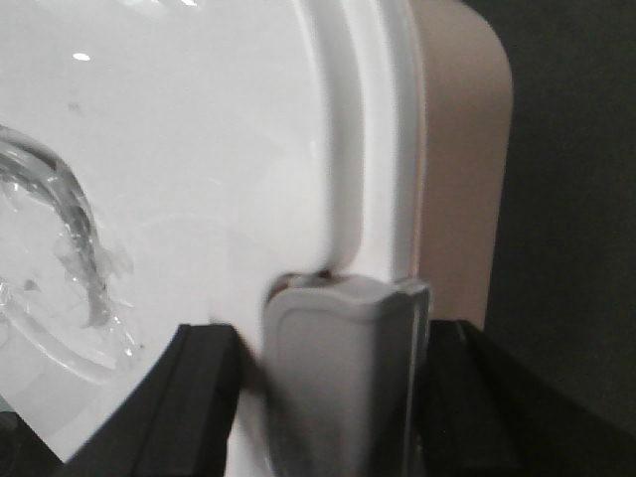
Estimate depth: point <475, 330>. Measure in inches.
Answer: Approximately 4.1 inches
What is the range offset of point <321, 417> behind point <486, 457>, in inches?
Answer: Approximately 1.0 inches
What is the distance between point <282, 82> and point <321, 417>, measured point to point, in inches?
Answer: Approximately 2.5 inches
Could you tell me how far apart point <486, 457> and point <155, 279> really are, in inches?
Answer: Approximately 3.6 inches
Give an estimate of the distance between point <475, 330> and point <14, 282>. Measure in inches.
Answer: Approximately 6.4 inches
